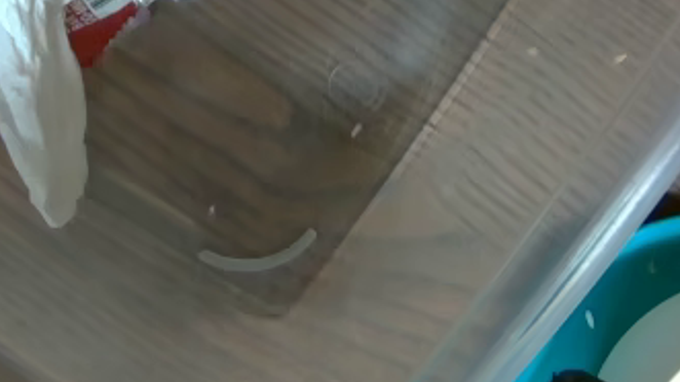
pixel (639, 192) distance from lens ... 22.6 cm
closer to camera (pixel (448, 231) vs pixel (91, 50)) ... pixel (91, 50)
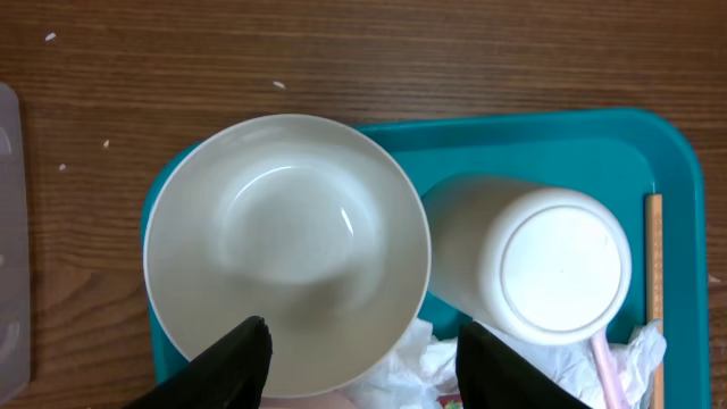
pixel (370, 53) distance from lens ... 20.6 cm
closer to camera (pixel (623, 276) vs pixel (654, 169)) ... pixel (623, 276)
